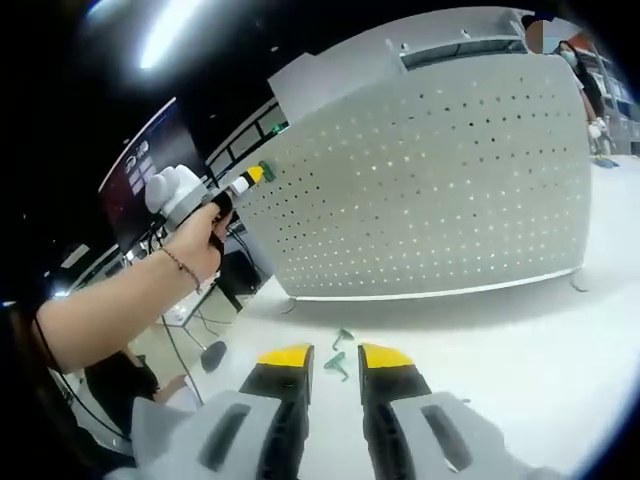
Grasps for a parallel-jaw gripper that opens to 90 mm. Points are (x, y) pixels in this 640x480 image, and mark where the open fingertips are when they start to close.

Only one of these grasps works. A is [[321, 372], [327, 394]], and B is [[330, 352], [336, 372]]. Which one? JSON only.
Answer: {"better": "B", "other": "misses"}

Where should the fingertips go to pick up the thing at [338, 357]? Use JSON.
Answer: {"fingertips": [[326, 351], [344, 369]]}

